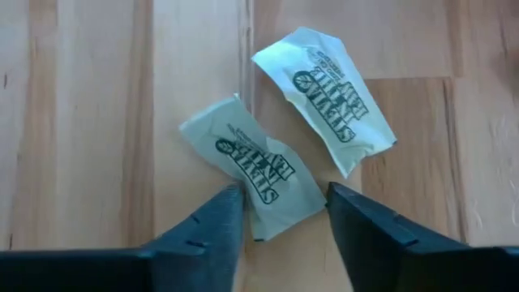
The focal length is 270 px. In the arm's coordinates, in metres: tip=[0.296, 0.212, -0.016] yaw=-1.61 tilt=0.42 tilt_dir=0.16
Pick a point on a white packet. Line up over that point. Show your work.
White packet: pixel (306, 63)
Where the gripper would land: (288, 192)
Gap right in the picture ~ 0.007 m
Gap up in the picture ~ 0.050 m
Picture right, in the arm's axes = (cos(yaw), sin(yaw)) = (cos(-1.61), sin(-1.61)) = (-0.039, -0.999)
Picture up, in the arm's axes = (-sin(yaw), cos(yaw)) = (0.999, -0.039)
Move = gap right * picture right + gap up * picture up = 0.007 * (-0.039, -0.999) + 0.050 * (0.999, -0.039) = (0.050, -0.009) m
New position = tip + move = (0.296, 0.212) + (0.050, -0.009) = (0.346, 0.203) m
Distance to move = sqrt(0.050**2 + (-0.009)**2) = 0.051 m
Lined up before the move (within 0.02 m)? 0.051 >= 0.02, so no
